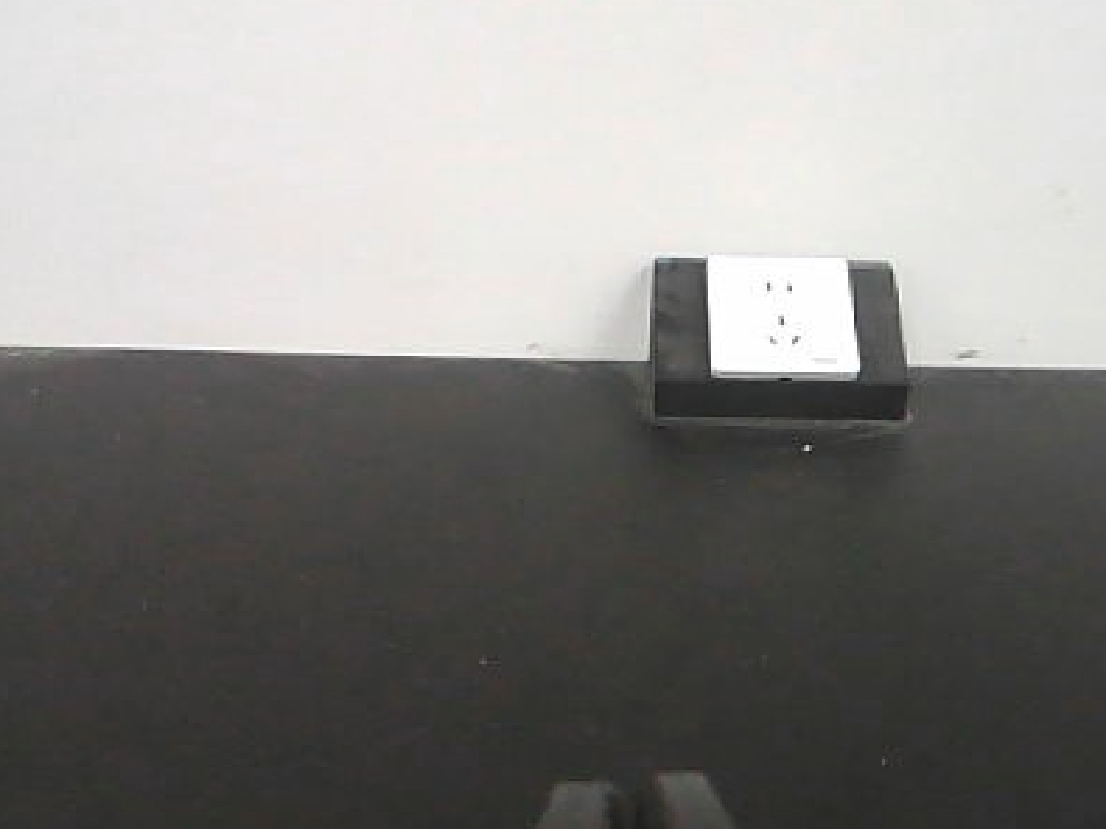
Jaw opening for the wall socket @ (779,309)?
a: 83 millimetres
b: 160 millimetres
a
